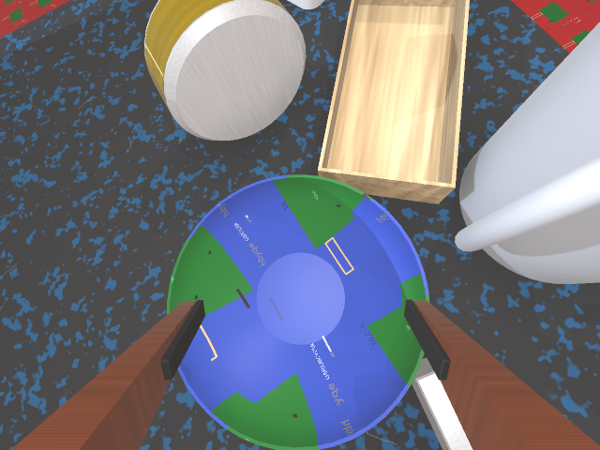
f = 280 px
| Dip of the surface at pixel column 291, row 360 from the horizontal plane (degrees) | 29 |
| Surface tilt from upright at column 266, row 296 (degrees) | 90 |
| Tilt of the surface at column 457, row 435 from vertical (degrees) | 90 |
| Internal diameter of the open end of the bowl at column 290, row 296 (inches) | 5 |
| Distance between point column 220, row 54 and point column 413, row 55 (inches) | 5 |
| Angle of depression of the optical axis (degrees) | 74 |
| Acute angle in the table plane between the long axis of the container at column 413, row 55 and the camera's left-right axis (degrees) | 79 |
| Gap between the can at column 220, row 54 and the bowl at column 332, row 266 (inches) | 2 |
